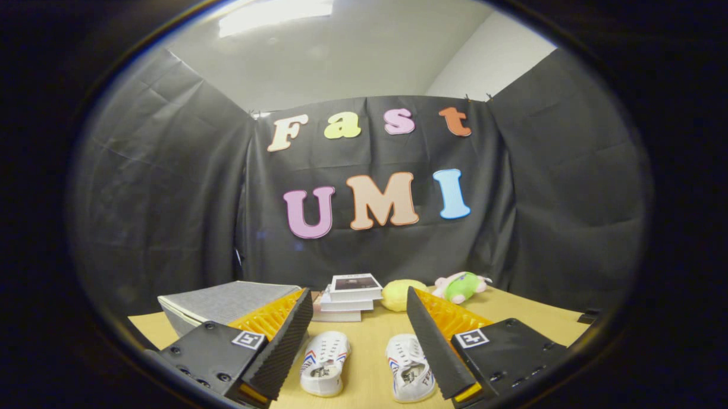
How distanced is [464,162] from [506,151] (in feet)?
1.228

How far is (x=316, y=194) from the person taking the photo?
1.085 m

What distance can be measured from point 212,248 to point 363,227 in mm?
906

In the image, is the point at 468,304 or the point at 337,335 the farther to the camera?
the point at 468,304

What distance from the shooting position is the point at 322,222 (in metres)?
1.046

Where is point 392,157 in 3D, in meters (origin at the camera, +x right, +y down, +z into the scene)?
(0.167, -0.313, 1.100)

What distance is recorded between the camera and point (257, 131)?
123.0 cm

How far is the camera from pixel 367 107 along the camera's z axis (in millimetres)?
1215

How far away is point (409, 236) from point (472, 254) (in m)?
0.371

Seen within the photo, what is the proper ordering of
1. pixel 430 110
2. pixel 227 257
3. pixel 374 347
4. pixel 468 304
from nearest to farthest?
pixel 374 347 → pixel 468 304 → pixel 227 257 → pixel 430 110

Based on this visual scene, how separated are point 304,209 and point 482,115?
1467mm

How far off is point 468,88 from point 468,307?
6.612 ft

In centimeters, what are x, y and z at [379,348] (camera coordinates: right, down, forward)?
(3.5, 37.2, 32.5)

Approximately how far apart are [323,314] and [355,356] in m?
0.206

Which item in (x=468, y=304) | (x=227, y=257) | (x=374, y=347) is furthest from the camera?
(x=227, y=257)

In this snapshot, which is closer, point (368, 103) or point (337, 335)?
point (337, 335)

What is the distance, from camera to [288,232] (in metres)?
1.049

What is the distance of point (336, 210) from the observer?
105.5cm

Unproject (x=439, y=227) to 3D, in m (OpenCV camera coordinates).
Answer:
(0.402, 0.135, 0.973)

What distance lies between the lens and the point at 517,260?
2.696 ft

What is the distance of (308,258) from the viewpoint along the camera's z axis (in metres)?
1.006

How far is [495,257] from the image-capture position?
86.2cm

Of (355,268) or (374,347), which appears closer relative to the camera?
(374,347)
